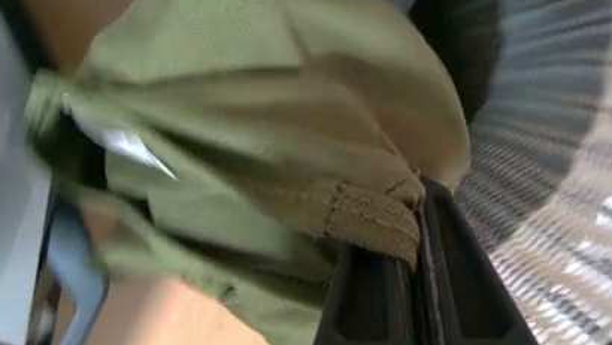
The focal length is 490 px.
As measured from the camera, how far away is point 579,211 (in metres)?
0.364

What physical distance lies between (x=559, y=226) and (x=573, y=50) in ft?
0.528

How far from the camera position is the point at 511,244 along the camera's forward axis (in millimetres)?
387

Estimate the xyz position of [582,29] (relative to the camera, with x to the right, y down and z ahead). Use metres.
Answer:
(0.238, -0.124, 0.402)

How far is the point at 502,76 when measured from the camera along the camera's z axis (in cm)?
49.9

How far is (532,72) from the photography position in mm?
459

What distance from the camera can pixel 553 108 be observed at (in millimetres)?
428

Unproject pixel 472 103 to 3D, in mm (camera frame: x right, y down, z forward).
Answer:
(189, -78, 541)

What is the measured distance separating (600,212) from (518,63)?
19.0 centimetres

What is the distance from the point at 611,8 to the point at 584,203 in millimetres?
157

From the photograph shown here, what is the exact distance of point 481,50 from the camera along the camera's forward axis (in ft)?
1.722

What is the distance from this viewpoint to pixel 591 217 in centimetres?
35.5

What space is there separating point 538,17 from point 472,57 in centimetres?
9.9

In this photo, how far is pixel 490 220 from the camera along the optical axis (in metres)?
0.422

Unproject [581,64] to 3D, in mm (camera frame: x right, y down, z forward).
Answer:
(240, -95, 405)

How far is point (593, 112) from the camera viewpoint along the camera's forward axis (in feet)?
1.270
